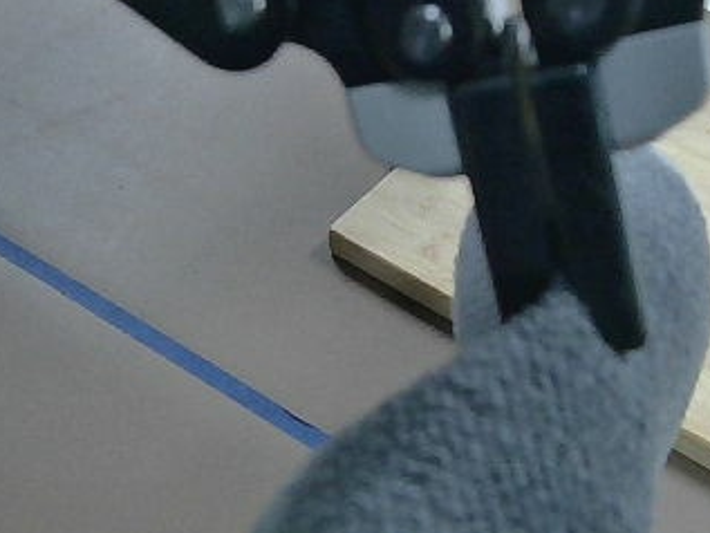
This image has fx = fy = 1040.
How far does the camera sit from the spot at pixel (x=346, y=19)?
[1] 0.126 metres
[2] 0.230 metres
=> [1] 0.126 metres
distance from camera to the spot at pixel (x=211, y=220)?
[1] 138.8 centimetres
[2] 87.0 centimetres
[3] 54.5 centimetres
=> [3] 54.5 centimetres
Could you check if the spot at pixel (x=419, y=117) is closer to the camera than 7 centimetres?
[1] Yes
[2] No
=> [2] No
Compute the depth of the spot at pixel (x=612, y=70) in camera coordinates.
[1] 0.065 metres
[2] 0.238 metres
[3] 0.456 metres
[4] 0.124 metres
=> [4] 0.124 metres
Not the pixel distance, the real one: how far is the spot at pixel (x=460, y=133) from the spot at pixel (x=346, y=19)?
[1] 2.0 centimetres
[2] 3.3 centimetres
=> [1] 2.0 centimetres
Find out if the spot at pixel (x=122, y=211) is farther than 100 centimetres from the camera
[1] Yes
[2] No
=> [2] No
